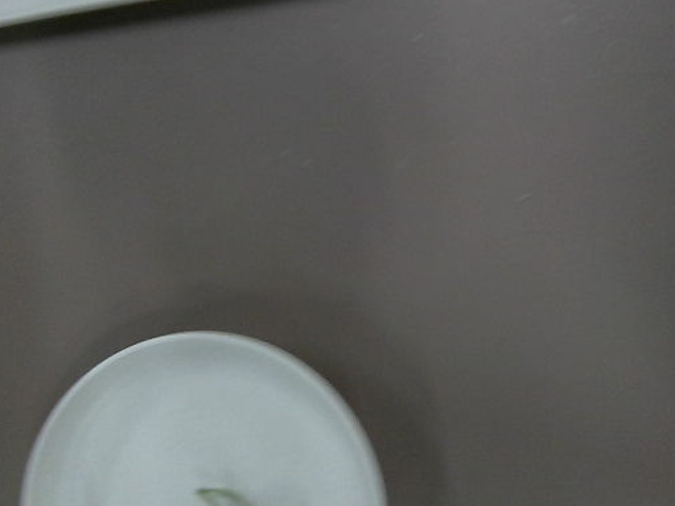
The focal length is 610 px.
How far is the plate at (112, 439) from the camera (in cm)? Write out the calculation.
Physical size ≈ 18.0 cm
Edge pixels: (35, 443), (369, 443)
Size in pixels = 369 - 35 = 334 px
Distance = focal length × physical size / size in pixels = 610 × 18.0 / 334 = 32.9 cm
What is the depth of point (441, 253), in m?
0.330
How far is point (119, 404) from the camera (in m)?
0.341
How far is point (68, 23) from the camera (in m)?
0.357
